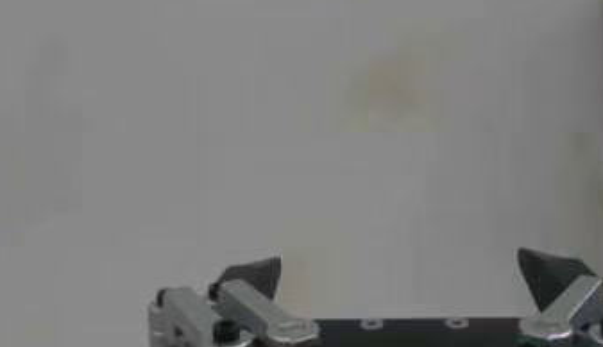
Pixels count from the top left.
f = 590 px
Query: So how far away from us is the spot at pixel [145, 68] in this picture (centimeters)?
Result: Approximately 63.1 cm.
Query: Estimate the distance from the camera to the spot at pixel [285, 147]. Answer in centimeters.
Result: Approximately 64.9 cm.
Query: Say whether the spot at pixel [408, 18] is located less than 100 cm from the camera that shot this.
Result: Yes.
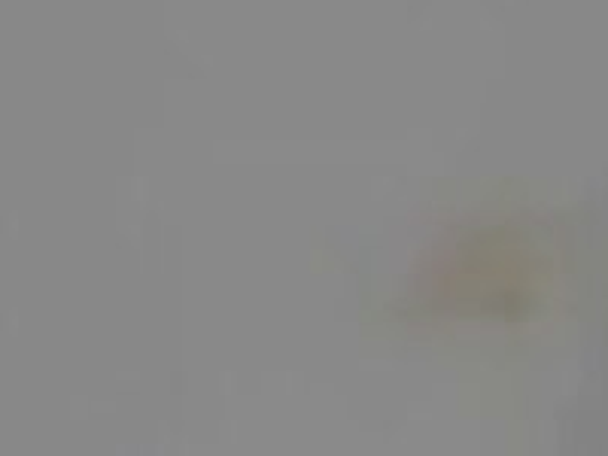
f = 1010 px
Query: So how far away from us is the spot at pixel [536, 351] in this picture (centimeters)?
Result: Approximately 66.1 cm.
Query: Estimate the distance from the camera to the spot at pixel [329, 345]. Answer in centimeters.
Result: Approximately 65.8 cm.
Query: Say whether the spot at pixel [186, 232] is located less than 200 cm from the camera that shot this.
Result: Yes.
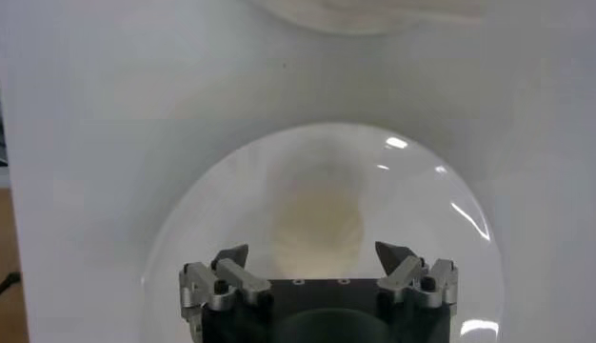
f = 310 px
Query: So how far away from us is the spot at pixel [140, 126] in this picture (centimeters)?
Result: Approximately 25.3 cm.
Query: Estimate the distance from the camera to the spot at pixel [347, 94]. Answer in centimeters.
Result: Approximately 27.5 cm.
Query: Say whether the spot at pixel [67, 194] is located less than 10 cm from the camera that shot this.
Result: No.
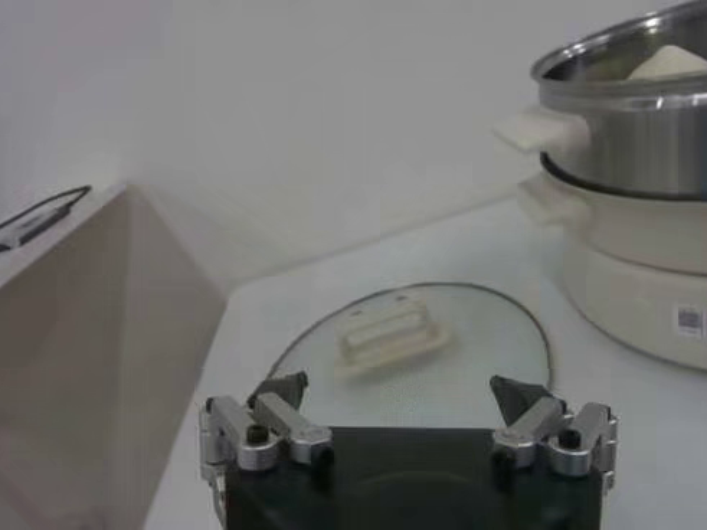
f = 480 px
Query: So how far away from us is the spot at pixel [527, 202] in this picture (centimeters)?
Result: Approximately 38.5 cm.
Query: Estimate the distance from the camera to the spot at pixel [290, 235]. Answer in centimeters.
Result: Approximately 71.3 cm.
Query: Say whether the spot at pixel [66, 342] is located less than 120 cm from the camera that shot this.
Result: Yes.
